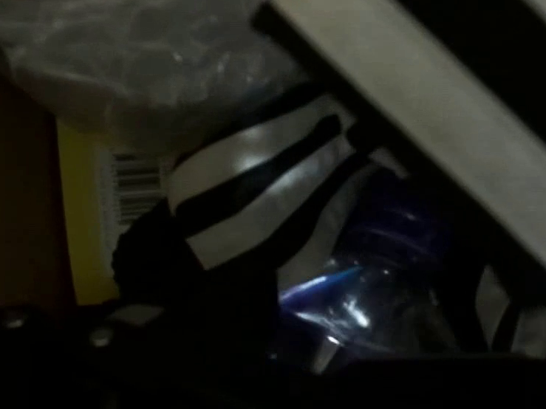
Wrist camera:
How far does the camera sit from the spot at pixel (187,239) in inches?
5.3 in

Is the gap between the camera and the spot at pixel (41,38) smaller than 2 in?
No

In this picture, how far from the camera is the spot at pixel (273,86) in inches?
5.1 in

